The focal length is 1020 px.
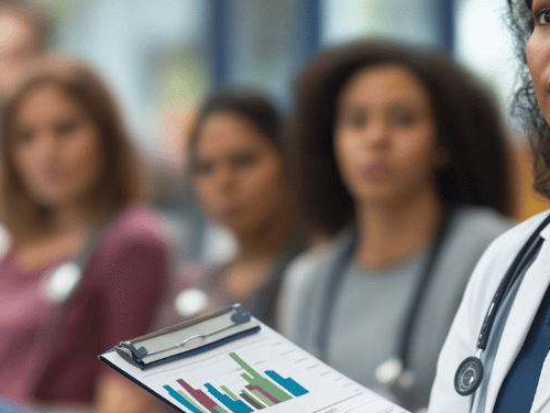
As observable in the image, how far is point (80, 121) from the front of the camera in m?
3.47

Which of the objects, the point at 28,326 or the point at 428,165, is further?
the point at 28,326

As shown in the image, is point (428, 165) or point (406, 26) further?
point (406, 26)

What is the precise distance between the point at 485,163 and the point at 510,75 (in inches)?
42.1

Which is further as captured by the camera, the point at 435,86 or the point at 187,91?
the point at 187,91

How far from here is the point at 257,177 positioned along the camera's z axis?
10.3 feet

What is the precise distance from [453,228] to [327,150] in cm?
49

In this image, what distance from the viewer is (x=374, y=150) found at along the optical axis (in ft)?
8.71

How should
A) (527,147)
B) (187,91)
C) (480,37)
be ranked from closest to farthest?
(527,147) → (480,37) → (187,91)

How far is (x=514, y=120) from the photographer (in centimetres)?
179

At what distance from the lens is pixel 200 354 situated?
57.3 inches

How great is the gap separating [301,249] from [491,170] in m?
0.61

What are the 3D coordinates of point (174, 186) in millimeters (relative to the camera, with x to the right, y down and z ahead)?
(-528, -104, 5375)

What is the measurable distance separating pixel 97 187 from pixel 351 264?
1.09 metres

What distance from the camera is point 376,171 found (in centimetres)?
266

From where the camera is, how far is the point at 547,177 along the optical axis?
173 cm

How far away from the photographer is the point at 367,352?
2.56 metres

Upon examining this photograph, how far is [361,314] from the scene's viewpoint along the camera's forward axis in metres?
2.65

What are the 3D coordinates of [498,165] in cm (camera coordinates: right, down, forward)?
(63, -12, 284)

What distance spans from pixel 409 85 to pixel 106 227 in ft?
3.68

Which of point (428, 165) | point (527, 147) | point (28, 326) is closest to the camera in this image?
point (527, 147)

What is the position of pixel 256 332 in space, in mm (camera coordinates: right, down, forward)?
(-27, 192, 1556)

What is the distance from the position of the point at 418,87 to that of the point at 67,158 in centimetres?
129
